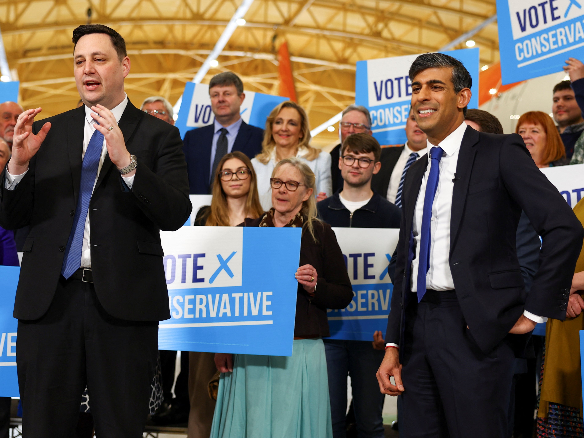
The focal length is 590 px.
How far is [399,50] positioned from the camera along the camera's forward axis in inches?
571

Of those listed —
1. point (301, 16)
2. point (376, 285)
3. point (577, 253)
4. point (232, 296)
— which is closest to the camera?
point (577, 253)

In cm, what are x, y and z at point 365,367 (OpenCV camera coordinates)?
(38, 76, 304)

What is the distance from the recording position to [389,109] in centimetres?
461

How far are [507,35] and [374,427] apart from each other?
251 centimetres

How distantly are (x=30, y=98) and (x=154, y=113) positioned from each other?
47.6 feet

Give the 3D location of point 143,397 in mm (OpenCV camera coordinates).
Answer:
(-444, 533, 1771)

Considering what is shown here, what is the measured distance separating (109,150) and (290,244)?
1.13 meters

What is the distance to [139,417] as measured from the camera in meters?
1.76

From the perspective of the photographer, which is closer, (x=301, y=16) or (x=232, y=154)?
(x=232, y=154)

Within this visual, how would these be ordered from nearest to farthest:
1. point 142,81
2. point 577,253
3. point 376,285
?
point 577,253
point 376,285
point 142,81

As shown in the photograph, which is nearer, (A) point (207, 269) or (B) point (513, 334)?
(B) point (513, 334)

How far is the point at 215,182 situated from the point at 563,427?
6.69ft

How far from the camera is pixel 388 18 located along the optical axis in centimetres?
1368

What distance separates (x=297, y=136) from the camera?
12.8 feet

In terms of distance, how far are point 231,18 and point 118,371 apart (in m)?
12.6

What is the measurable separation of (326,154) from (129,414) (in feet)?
8.19

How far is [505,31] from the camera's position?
3.75 meters

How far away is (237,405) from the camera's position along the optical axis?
8.82 ft

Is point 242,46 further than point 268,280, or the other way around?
point 242,46

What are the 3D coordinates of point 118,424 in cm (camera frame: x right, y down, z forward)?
(-50, 59, 171)

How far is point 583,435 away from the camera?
2.34 meters

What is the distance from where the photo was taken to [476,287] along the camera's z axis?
175 cm
